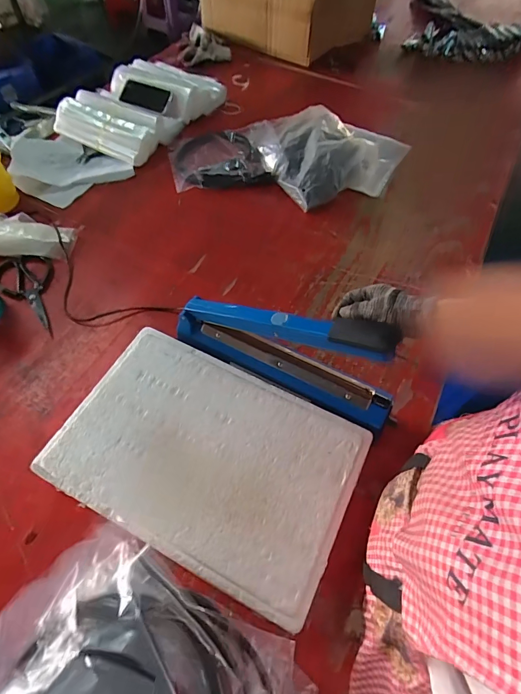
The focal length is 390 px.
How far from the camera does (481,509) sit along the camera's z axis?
0.942 feet

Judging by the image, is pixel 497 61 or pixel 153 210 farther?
pixel 497 61

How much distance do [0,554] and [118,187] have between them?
804 millimetres

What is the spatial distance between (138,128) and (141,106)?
0.18 meters

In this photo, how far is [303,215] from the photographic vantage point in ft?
3.03

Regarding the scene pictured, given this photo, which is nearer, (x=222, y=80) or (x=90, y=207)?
(x=90, y=207)

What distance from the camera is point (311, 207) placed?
3.009 feet

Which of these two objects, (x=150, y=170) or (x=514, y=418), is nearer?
(x=514, y=418)

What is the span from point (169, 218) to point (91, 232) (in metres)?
0.18

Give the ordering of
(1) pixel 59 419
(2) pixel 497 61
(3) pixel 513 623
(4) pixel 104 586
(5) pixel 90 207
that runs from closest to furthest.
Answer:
(3) pixel 513 623 → (4) pixel 104 586 → (1) pixel 59 419 → (5) pixel 90 207 → (2) pixel 497 61

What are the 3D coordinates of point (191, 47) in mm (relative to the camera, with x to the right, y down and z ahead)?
(-234, -1021, 1325)

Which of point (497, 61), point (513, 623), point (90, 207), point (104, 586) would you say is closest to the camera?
point (513, 623)

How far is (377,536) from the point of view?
45.7cm

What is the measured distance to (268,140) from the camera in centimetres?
103.9

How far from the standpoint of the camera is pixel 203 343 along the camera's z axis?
673 millimetres

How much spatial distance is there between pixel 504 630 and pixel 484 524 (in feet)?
0.22

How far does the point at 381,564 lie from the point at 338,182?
0.82m

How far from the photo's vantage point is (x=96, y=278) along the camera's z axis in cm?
82.0

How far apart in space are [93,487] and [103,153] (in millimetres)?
880

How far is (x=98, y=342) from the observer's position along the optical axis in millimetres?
737

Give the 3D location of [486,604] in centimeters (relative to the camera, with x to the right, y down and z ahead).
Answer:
(13.9, 15.8, 23.9)

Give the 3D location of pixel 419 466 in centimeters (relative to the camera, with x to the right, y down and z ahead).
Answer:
(18.8, 14.2, 46.0)

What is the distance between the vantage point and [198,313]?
64.4cm
